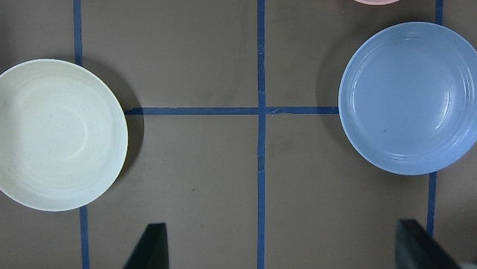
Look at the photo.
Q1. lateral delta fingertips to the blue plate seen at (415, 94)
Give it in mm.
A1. Right by 209 mm

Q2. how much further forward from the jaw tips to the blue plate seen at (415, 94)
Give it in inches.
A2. 13.9 in

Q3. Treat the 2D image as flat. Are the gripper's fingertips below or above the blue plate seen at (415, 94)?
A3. Below

